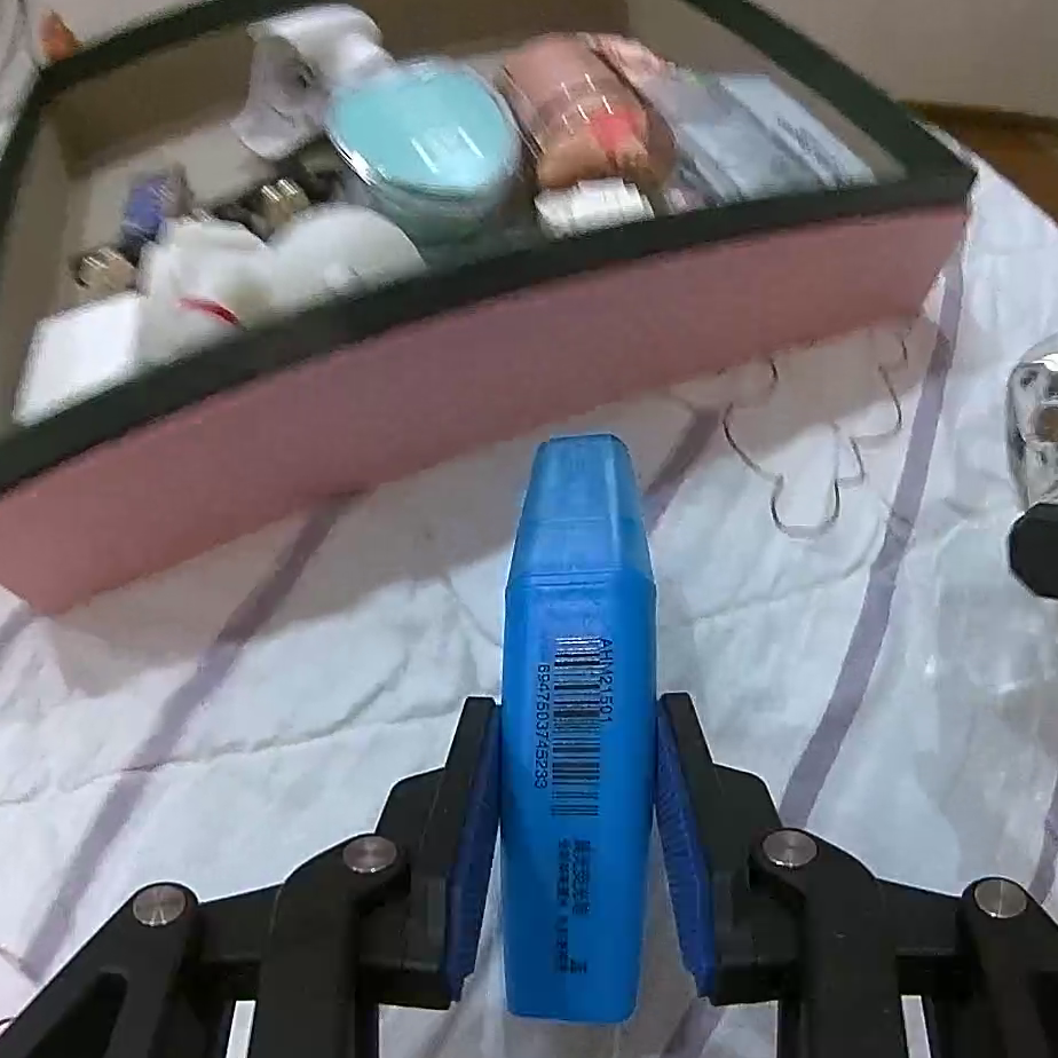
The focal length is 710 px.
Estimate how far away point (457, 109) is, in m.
0.18
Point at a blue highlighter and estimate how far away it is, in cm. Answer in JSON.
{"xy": [581, 584], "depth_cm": 11.5}
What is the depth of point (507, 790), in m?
0.11
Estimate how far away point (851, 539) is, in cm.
16.2
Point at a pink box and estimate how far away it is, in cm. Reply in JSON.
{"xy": [449, 424], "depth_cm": 15.2}
